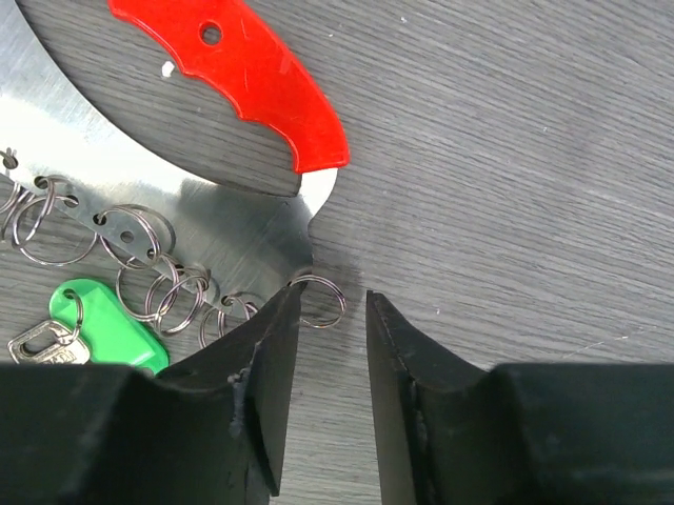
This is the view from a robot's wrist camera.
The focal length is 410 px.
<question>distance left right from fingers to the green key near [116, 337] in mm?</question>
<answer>Probably 76 mm to the left.</answer>
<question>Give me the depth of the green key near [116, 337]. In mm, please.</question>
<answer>144 mm, roughly.</answer>
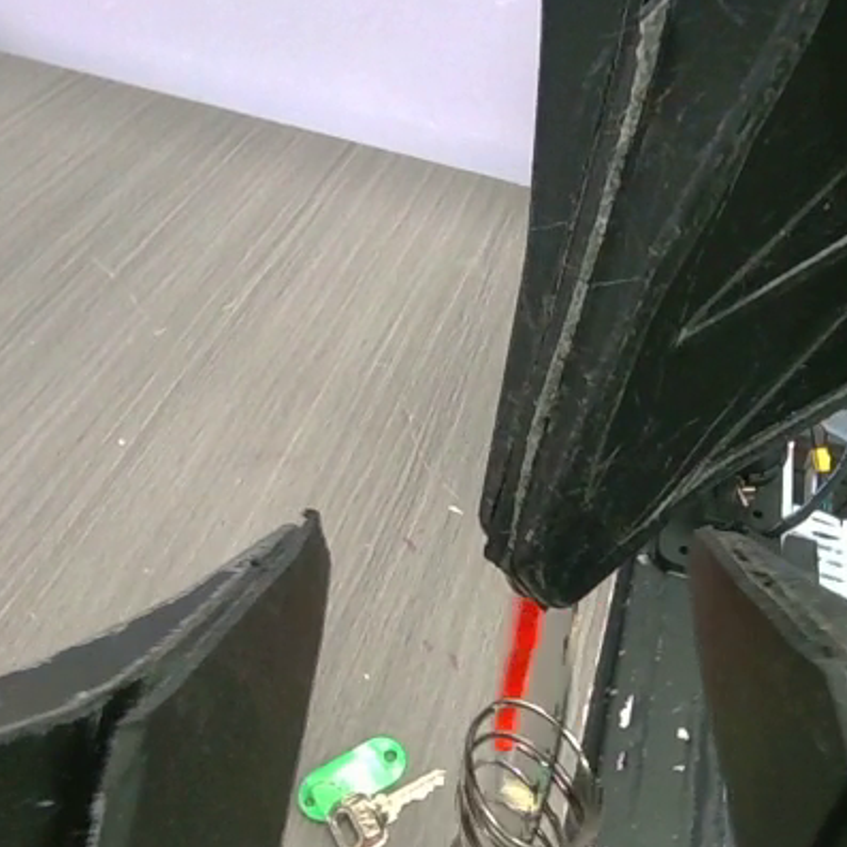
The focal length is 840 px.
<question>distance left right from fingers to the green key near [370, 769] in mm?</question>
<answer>Probably 67 mm to the left.</answer>
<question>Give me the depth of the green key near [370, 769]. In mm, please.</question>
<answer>365 mm, roughly.</answer>
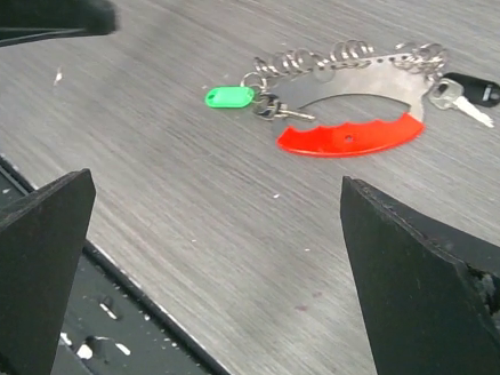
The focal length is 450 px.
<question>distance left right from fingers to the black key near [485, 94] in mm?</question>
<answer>Probably 211 mm to the right.</answer>
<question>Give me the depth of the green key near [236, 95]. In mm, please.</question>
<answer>403 mm, roughly.</answer>
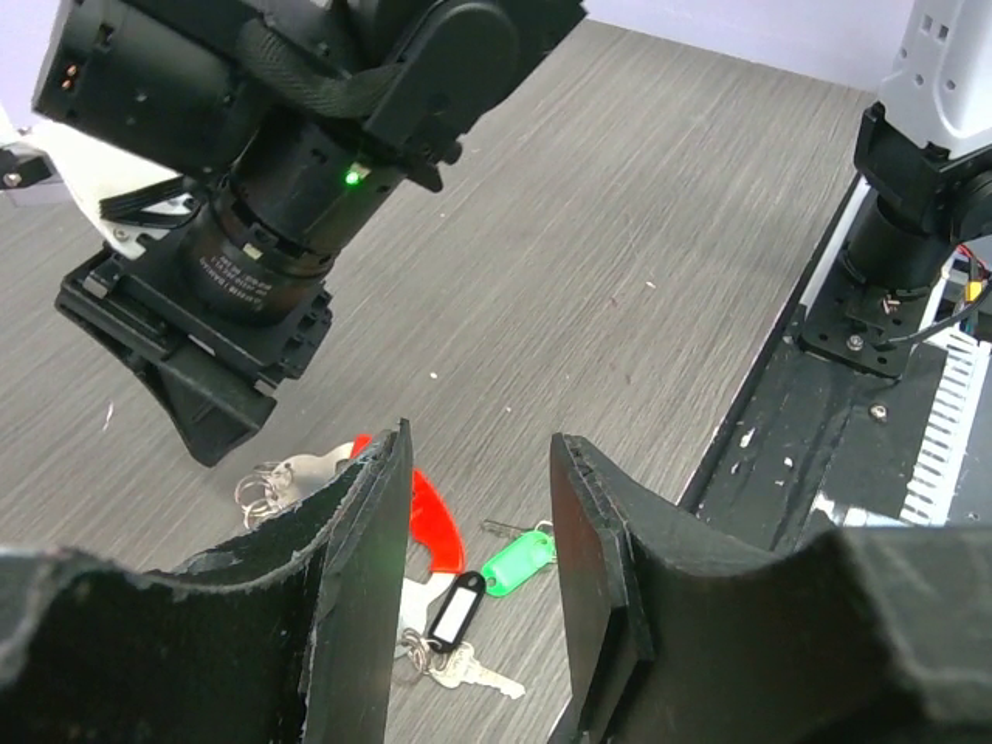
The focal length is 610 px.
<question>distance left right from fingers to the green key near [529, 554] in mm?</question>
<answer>Probably 23 mm to the right.</answer>
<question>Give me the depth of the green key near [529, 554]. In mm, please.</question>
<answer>359 mm, roughly.</answer>
